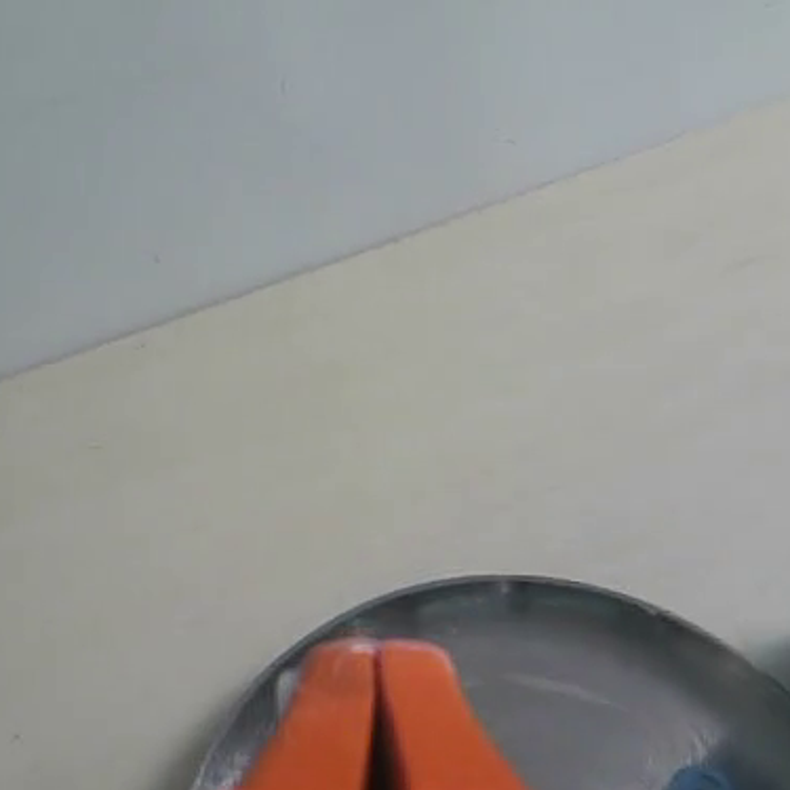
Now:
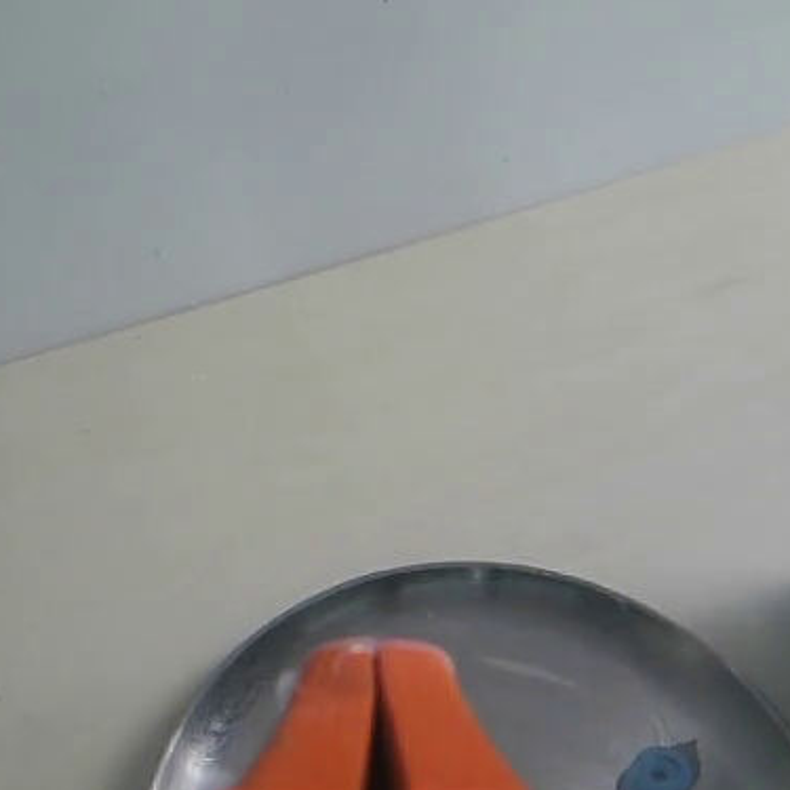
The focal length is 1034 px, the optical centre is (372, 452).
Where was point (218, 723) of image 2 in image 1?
[242, 758]
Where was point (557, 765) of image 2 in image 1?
[593, 789]
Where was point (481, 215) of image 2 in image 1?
[491, 202]
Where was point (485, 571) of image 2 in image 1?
[512, 586]
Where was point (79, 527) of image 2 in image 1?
[92, 551]
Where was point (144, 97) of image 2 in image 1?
[139, 102]
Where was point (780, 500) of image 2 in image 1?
out of view
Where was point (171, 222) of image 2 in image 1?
[173, 227]
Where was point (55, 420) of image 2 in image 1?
[64, 437]
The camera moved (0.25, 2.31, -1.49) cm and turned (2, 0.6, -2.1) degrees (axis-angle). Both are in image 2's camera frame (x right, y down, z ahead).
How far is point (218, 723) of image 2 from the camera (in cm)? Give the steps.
In image 1: (242, 758)
Lens distortion: small
With the camera's turn undone = (242, 758) rotated by (-2, -0.6, 2.1) degrees = (218, 793)
Shift in y = 793 - 723 = 70 px
Pixels from centre = 793 - 452 = 341 px
Depth = (focal length · move down - pixels from centre · move ahead) / shift = (1034 · 2.31 - 341 · (-1.49)) / 70 = (2388.54 - (-508.09)) / 70 = 2896.63 / 70 = 41.4 cm
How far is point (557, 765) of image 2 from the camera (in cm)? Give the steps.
In image 1: (593, 789)
Lens distortion: small
With the camera's turn undone = (593, 789) rotated by (-2, -0.6, 2.1) degrees = (571, 836)
Shift in y = 836 - 765 = 71 px
Pixels from centre = 836 - 452 = 384 px
Depth = (focal length · move down - pixels from centre · move ahead) / shift = (1034 · 2.31 - 384 · (-1.49)) / 71 = (2388.54 - (-572.16)) / 71 = 2960.7 / 71 = 41.7 cm
